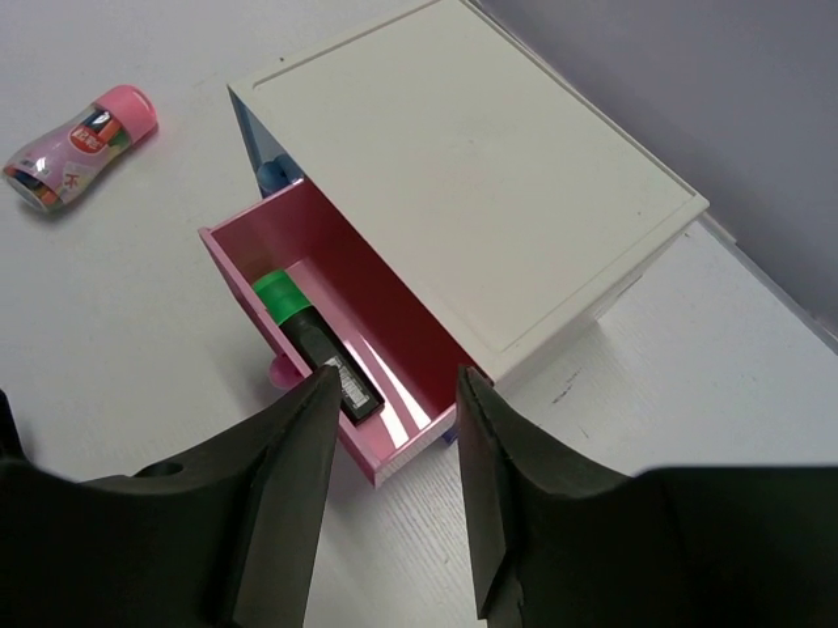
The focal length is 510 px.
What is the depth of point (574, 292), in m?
0.256
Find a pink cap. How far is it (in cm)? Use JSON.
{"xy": [128, 105], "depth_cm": 44.0}
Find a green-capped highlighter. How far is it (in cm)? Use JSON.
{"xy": [318, 346], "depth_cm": 29.4}
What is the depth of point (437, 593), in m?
0.336
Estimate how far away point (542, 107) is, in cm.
30.6
